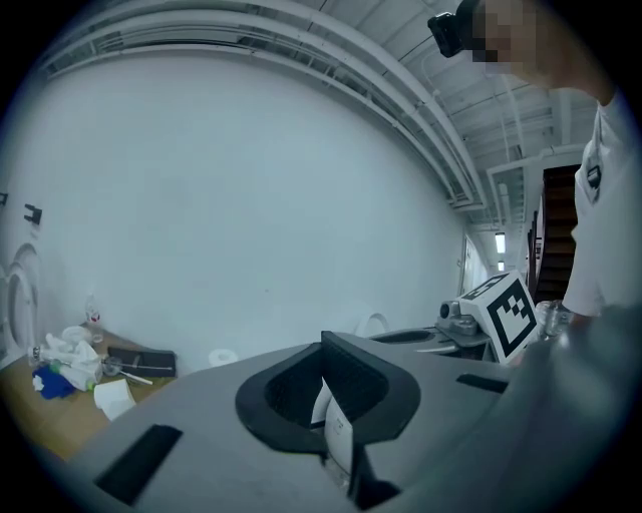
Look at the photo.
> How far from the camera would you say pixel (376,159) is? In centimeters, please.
The camera is 105.2 cm from pixel (376,159).
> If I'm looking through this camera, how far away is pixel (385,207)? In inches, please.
It's about 42.2 in away.
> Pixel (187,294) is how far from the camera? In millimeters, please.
Estimated at 520 mm.
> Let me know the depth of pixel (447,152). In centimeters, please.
That's 106.9 cm.
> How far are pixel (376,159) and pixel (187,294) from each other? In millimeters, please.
I'd say 1483 mm.
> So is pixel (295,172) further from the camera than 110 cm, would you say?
Nope
